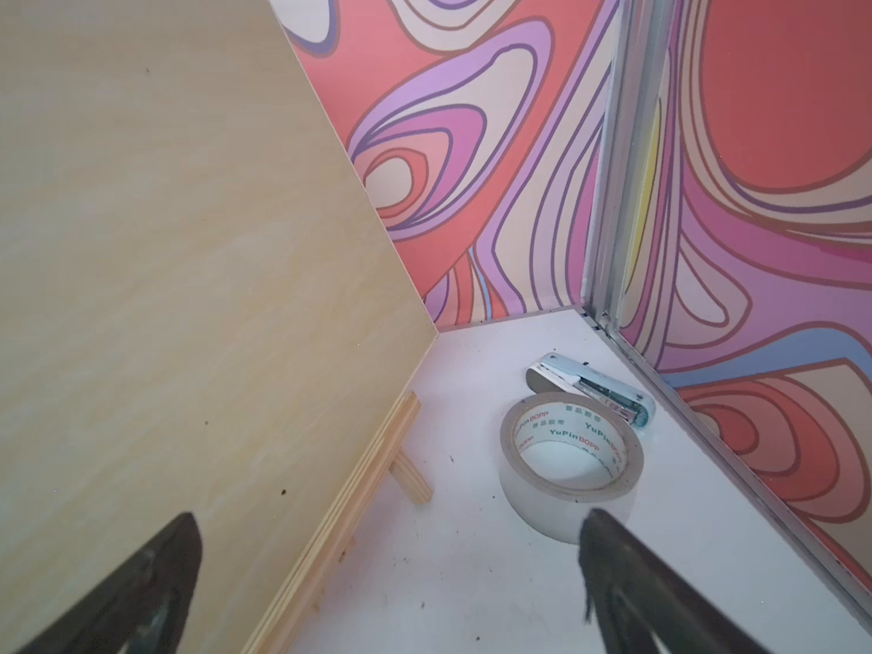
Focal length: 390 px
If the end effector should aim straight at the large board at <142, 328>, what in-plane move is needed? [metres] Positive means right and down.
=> (-0.111, -0.005)
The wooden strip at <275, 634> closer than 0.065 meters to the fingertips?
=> No
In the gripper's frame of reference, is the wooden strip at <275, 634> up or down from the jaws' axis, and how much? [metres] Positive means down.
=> 0.122
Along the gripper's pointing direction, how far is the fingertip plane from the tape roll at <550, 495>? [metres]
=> 0.126
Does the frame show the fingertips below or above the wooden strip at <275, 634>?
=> Above
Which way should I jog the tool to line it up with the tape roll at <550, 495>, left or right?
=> right
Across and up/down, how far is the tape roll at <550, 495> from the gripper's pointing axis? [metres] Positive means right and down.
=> (0.106, 0.139)
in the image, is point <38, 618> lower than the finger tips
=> Yes
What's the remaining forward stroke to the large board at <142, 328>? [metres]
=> 0.086
